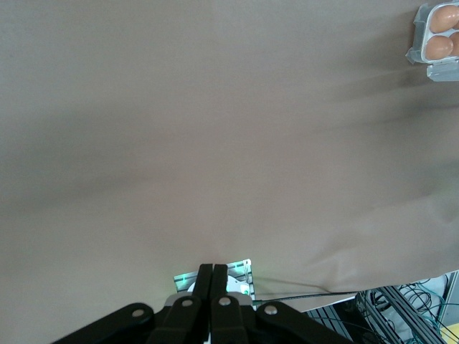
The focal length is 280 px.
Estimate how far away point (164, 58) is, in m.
0.47
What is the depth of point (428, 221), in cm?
77.2
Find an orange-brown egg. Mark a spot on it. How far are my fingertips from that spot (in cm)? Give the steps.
Where the fingertips would meet: pixel (214, 280), depth: about 16.4 cm
Orange-brown egg: pixel (439, 46), depth: about 50.3 cm
Ahead = object depth - fingertip depth = 50.3 - 16.4 = 33.9 cm
Right of the fingertips: about 38.9 cm
Down from the fingertips: about -29.6 cm
Straight-line distance = sqrt(ahead^2 + right^2 + down^2) = sqrt(33.9^2 + 38.9^2 + (-29.6)^2) = 59.5 cm
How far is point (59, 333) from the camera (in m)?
0.69
